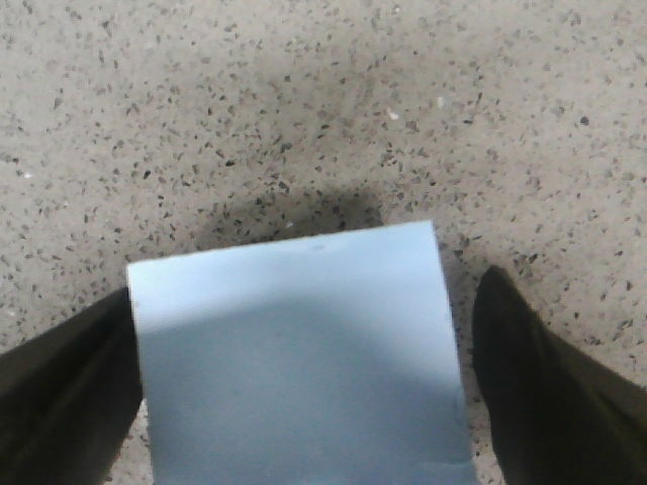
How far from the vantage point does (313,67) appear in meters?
0.158

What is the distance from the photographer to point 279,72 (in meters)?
0.158

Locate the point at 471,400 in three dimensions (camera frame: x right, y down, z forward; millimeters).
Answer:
(44, 54, 150)

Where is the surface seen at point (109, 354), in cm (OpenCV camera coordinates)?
(-3.8, 2.4, 8.8)

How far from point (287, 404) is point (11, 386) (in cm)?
4.5

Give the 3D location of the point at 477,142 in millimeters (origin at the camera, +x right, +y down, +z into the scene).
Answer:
(49, -24, 157)

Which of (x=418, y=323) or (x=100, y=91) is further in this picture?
(x=100, y=91)

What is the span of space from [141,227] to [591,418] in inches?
5.01

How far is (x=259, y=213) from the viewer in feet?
0.505

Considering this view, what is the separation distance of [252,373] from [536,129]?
0.119 meters

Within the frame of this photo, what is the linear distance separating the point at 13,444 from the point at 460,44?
15.3cm

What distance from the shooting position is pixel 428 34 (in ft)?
0.525

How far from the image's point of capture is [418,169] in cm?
15.6

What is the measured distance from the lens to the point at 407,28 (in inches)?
6.30

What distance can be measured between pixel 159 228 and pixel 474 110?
4.16 inches

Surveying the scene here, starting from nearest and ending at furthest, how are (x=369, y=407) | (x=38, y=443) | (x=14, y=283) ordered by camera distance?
(x=38, y=443) < (x=369, y=407) < (x=14, y=283)

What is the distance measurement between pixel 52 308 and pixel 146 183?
4.7cm

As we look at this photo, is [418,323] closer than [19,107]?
Yes

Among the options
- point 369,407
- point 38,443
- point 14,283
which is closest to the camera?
point 38,443

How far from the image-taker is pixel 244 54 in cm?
15.8

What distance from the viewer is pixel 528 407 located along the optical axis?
0.089 meters

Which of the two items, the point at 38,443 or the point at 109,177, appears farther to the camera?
the point at 109,177

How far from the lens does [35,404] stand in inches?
2.77
